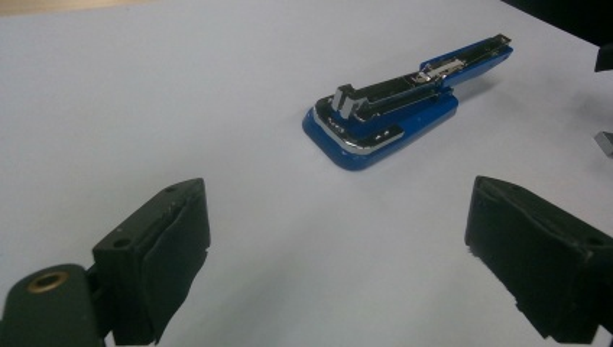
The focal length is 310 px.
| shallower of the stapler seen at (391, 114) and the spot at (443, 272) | spot at (443, 272) |
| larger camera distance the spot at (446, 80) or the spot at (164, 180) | spot at (446, 80) |
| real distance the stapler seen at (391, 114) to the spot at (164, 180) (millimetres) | 155 |
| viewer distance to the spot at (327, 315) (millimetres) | 145 |
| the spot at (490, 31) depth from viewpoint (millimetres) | 397 |
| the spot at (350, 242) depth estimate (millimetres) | 171 |
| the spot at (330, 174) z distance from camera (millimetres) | 199 |
